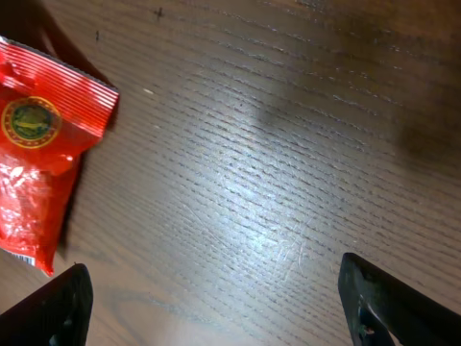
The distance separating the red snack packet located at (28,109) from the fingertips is 14cm.
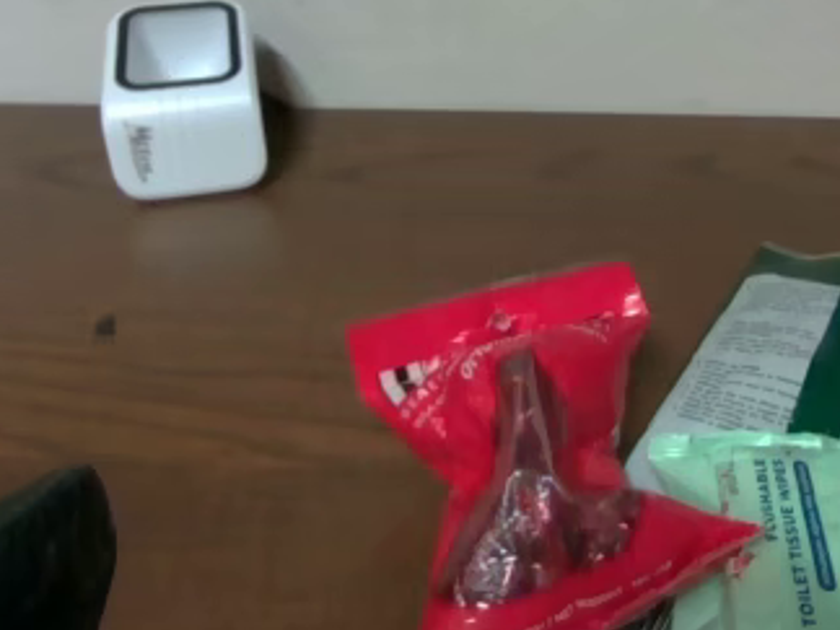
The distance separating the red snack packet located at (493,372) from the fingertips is 18cm.
